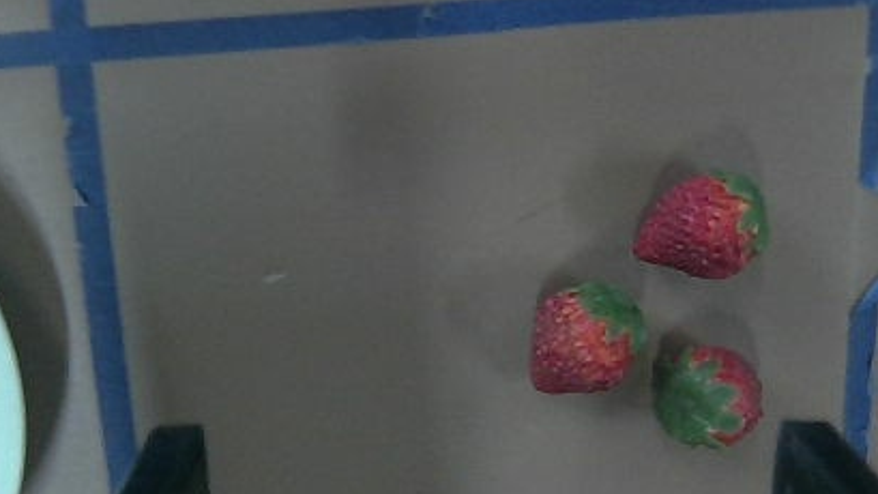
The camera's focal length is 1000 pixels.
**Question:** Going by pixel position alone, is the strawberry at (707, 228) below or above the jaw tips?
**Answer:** above

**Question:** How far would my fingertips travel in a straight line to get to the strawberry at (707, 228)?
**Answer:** ~14.5 cm

